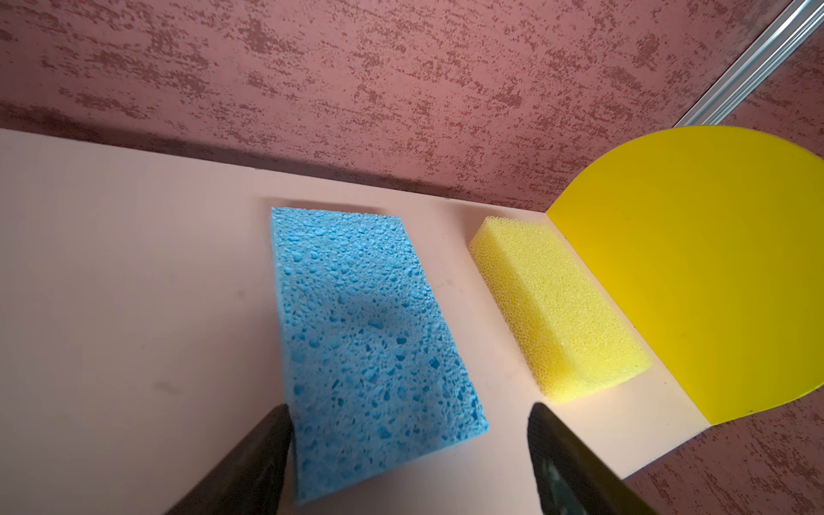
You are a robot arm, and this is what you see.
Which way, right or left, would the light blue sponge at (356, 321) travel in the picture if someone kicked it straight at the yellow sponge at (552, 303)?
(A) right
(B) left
A
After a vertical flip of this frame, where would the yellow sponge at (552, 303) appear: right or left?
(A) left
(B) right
B
